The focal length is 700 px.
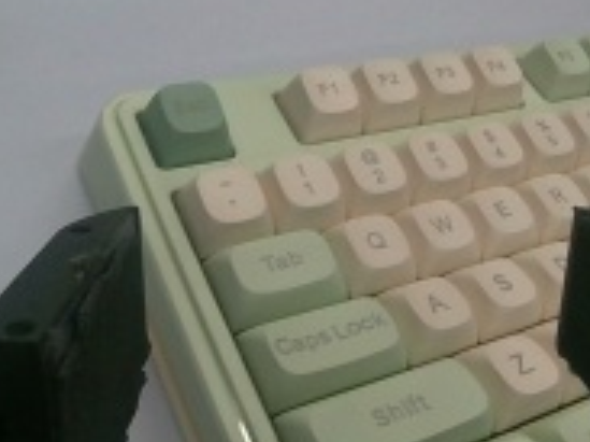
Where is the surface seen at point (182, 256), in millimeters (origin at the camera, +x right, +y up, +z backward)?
(-24, -8, -150)

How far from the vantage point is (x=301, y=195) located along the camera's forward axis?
0.520ft

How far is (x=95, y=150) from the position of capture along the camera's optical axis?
18.1 centimetres

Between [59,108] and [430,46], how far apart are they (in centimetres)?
14.7

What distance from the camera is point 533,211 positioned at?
0.584ft

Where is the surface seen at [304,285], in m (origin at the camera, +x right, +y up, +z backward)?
(0.002, -0.013, -0.145)

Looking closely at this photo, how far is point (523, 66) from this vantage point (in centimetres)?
22.3

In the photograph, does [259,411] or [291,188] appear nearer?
[259,411]

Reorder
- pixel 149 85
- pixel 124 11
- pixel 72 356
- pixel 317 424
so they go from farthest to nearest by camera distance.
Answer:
pixel 124 11
pixel 149 85
pixel 317 424
pixel 72 356

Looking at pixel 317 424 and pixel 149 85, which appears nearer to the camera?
pixel 317 424

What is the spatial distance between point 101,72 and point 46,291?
0.557 ft

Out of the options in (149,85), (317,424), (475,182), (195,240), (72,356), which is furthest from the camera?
(149,85)

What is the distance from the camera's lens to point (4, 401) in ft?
0.222

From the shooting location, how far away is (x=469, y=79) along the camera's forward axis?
0.654 feet

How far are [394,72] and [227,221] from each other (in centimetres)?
7.2

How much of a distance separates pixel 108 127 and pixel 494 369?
10.6 cm

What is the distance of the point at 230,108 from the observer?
18.3 cm

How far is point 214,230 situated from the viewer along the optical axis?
150mm

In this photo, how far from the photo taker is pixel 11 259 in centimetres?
17.4

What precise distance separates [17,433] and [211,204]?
0.087 meters

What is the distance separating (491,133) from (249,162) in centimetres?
6.6

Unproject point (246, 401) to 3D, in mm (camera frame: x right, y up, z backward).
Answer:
(-9, -34, -132)

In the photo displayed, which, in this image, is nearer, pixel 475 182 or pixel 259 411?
pixel 259 411
